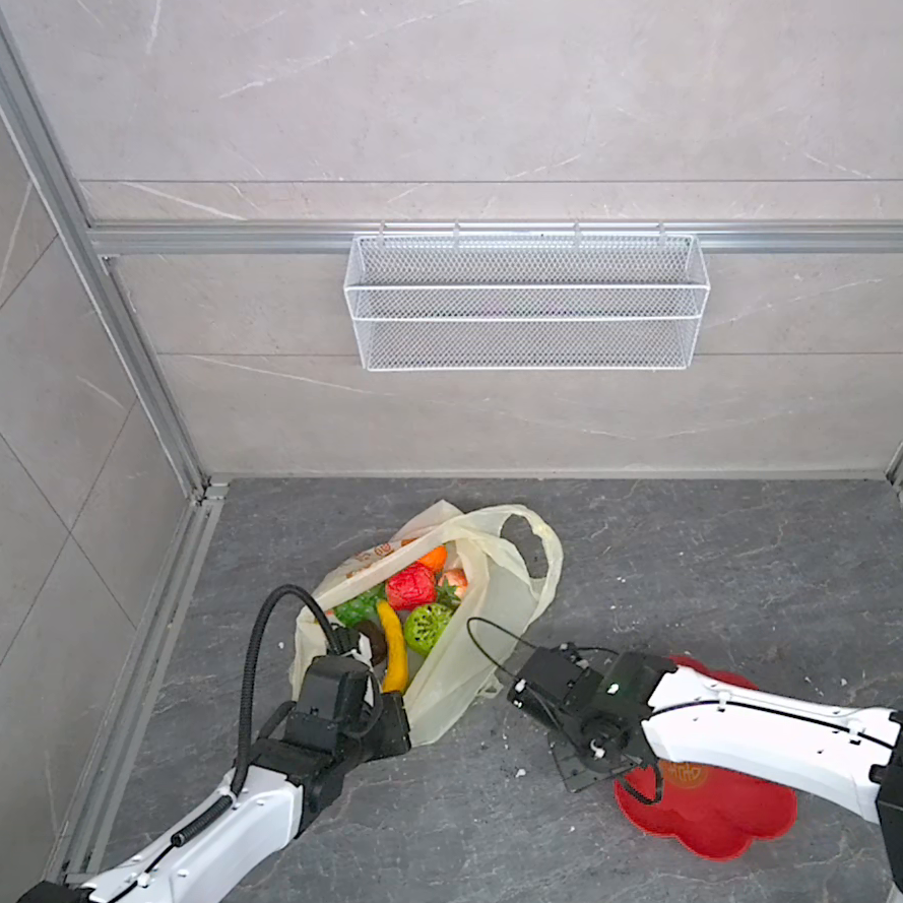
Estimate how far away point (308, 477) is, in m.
1.232
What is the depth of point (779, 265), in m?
0.987
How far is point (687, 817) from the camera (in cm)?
85.5
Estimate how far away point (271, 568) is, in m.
1.117
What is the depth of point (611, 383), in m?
1.120
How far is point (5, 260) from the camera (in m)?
0.816
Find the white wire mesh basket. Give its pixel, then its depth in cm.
(464, 319), 94.5 cm
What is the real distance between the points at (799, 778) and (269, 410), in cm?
93.8
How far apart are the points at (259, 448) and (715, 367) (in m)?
0.738
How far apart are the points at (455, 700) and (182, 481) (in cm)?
64.2
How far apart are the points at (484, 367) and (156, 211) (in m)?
0.445
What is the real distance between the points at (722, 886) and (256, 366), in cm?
93.2
